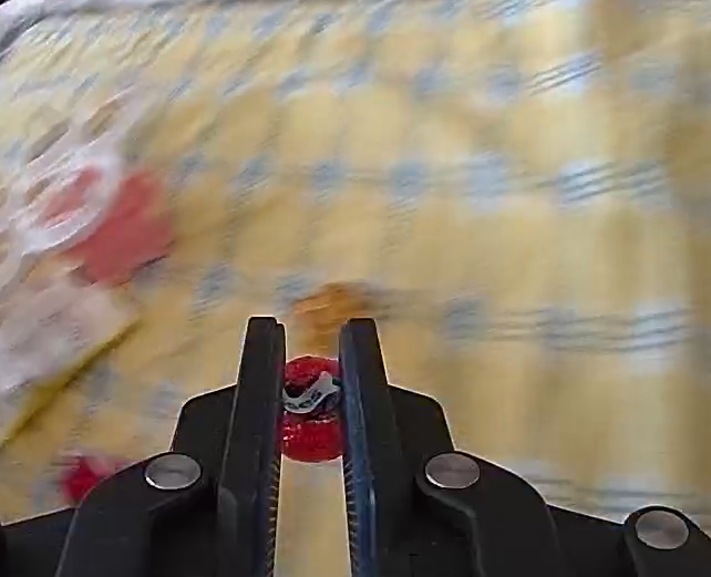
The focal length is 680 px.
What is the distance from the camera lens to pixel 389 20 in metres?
0.274

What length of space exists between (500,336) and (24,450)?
0.534ft

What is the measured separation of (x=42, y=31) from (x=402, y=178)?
27.5cm

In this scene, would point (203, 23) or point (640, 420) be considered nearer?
point (640, 420)

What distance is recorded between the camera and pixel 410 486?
0.083 metres

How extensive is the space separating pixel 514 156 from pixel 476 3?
0.279 feet

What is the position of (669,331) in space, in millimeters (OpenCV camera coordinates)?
(84, 14, 171)

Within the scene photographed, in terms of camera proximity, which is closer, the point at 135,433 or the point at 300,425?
the point at 300,425

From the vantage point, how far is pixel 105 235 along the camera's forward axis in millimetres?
230

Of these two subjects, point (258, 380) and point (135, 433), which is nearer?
point (258, 380)

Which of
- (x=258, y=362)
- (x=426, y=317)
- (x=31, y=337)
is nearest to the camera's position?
(x=258, y=362)

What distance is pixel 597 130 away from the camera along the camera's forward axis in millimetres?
207

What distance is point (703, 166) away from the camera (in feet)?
0.644

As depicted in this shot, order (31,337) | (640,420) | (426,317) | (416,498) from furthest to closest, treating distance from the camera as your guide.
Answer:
(31,337), (426,317), (640,420), (416,498)

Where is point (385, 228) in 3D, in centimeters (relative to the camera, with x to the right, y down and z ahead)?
(1.0, -1.9, 22.3)

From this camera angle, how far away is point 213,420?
0.309 feet

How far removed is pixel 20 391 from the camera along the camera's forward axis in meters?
0.223

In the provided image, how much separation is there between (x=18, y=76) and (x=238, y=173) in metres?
0.191

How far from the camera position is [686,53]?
218 millimetres

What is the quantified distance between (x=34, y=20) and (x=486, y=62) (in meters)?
0.303

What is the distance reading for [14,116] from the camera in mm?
324

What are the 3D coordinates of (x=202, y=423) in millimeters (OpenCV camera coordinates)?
(-21, 19, 93)

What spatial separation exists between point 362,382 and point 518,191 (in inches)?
5.05
